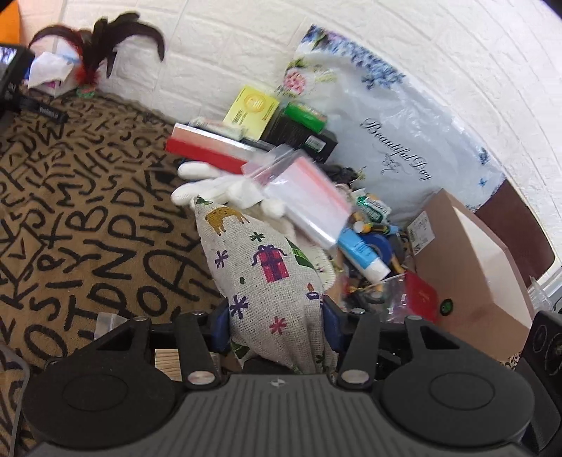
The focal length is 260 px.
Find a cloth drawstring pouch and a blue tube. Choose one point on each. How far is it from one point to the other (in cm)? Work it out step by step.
Cloth drawstring pouch: at (267, 274), depth ≈ 13.9 cm
Blue tube: at (362, 253), depth ≈ 30.8 cm
Gap across the image ≈ 11.0 cm
Depth gap = 30.8 - 13.9 = 16.9 cm
Straight-line distance = sqrt(gap across the image^2 + depth gap^2) = sqrt(11.0^2 + 16.9^2) = 20.2 cm
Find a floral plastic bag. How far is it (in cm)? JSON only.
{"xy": [397, 141], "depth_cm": 40.0}
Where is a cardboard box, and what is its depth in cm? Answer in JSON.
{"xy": [471, 267], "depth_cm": 29.8}
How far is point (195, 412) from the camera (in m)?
0.046
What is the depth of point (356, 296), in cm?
27.1
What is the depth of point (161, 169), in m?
0.309
